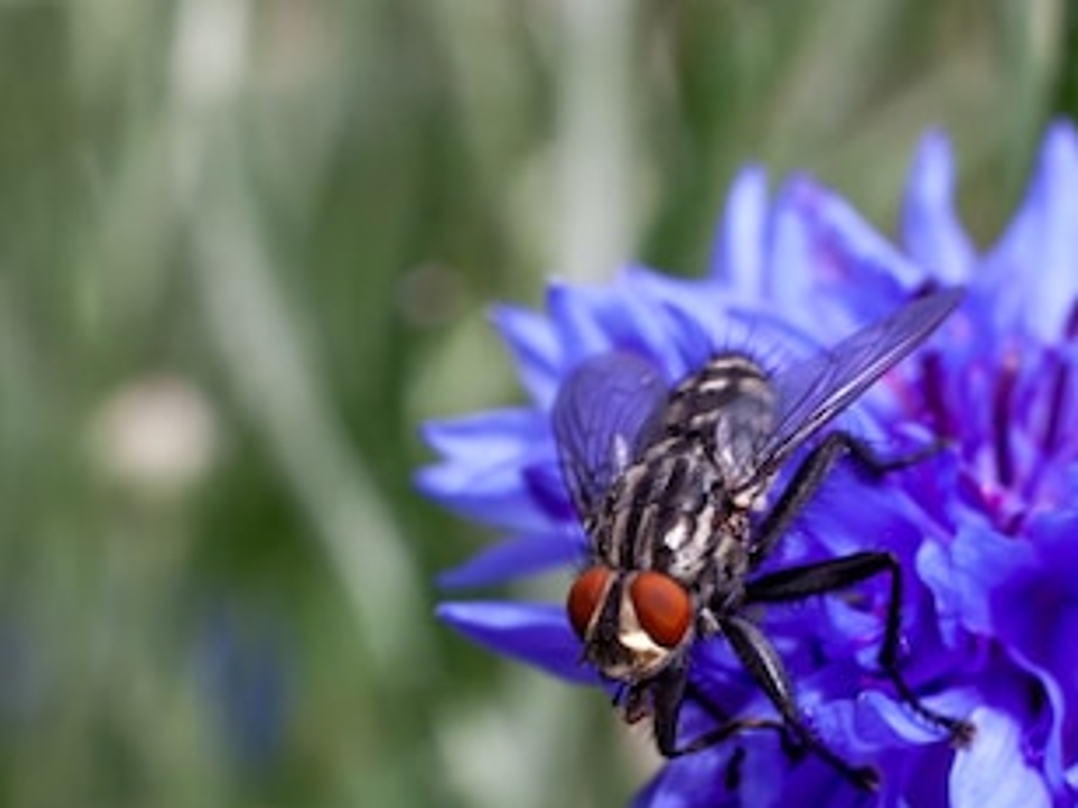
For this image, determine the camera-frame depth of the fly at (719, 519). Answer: 11.5 cm.
